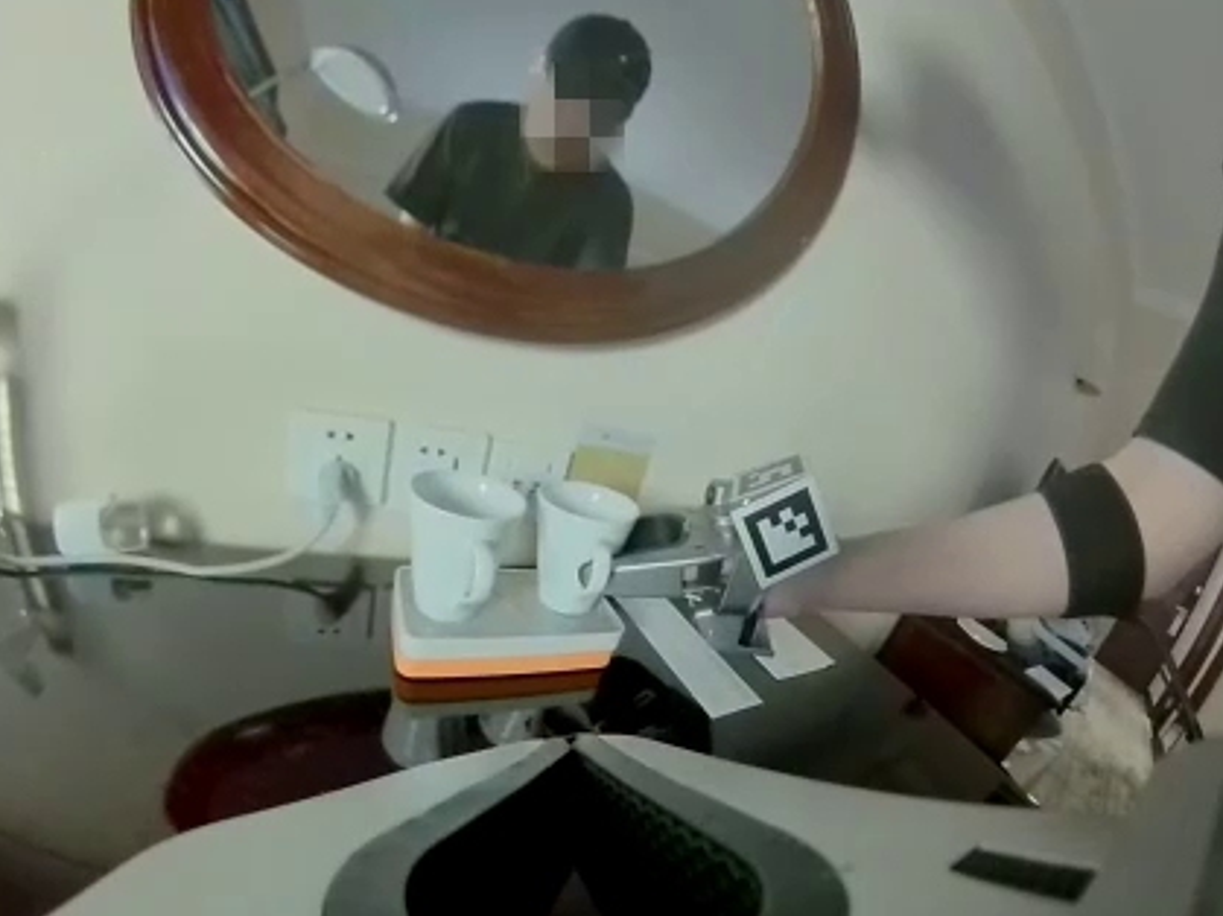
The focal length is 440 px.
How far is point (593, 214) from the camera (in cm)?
36.8
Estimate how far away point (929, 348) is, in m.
0.637
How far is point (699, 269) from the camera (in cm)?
41.7
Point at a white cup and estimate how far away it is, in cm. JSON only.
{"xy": [585, 523], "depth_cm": 31.7}
